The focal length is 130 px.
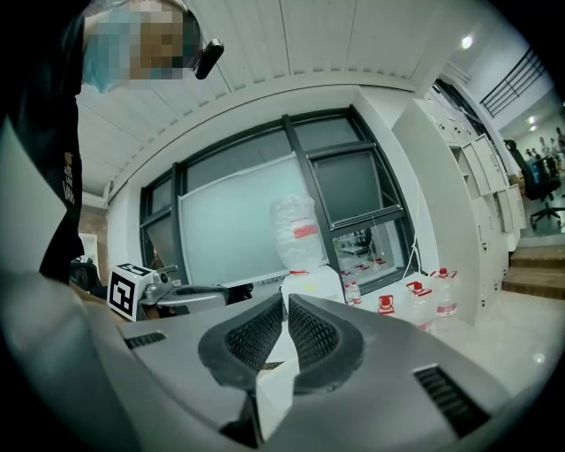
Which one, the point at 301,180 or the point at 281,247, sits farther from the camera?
the point at 301,180

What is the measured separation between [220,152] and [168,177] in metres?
1.130

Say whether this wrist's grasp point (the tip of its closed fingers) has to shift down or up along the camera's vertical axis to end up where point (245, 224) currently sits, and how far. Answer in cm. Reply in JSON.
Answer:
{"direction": "up", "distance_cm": 7.2}

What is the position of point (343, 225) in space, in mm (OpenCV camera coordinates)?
(608, -7, 1268)

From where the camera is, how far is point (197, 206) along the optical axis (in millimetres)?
1617

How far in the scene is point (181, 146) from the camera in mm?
1542

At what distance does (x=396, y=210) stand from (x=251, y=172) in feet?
5.792

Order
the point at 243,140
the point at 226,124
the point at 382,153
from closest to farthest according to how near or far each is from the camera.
1. the point at 382,153
2. the point at 226,124
3. the point at 243,140

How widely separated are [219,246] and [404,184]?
2240 mm

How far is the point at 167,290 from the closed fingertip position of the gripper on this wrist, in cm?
22.5

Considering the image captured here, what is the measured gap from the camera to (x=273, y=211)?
0.816 meters

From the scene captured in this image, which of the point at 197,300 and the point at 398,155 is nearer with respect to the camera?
the point at 197,300

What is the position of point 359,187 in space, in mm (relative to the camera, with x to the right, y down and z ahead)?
(936, -474, 1466)

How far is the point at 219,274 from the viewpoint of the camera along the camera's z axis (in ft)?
4.838

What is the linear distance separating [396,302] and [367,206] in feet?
3.590

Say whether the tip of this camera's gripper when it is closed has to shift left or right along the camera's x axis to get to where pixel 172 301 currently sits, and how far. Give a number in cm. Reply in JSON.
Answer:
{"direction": "left", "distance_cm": 15.6}

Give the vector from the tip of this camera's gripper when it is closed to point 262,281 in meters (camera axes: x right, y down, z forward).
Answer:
(-0.226, 0.571, 1.336)

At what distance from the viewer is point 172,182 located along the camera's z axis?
64.77 inches

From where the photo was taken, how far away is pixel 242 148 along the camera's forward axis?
1.740 m

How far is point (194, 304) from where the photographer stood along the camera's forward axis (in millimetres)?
158

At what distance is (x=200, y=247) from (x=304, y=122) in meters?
2.266

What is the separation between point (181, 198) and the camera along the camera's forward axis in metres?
1.667

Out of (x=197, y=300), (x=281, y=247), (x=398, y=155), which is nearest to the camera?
(x=197, y=300)

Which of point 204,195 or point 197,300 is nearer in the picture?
point 197,300

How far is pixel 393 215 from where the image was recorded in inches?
47.95

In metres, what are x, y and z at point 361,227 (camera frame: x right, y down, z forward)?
(0.800, 0.010, 1.248)

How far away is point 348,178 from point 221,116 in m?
1.824
